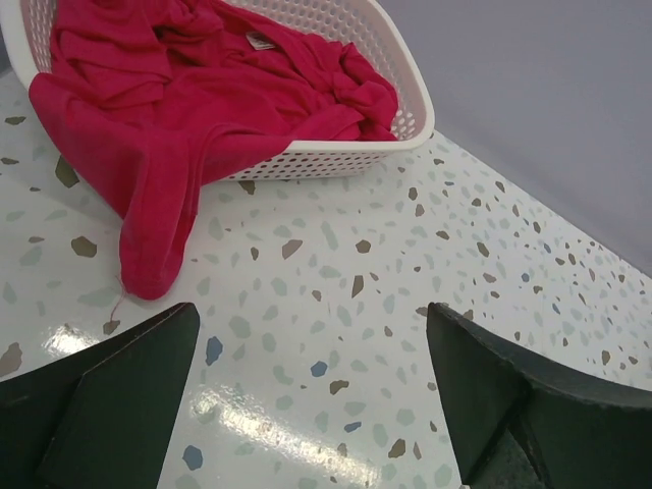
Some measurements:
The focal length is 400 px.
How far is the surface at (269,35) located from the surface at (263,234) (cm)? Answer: 23.0 cm
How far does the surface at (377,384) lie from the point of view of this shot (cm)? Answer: 35.0 cm
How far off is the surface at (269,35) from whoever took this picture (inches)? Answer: 16.9 in
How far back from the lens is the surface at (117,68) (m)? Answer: 0.336 m
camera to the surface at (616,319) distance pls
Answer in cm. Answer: 55.1 cm
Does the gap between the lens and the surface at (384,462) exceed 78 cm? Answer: Nope
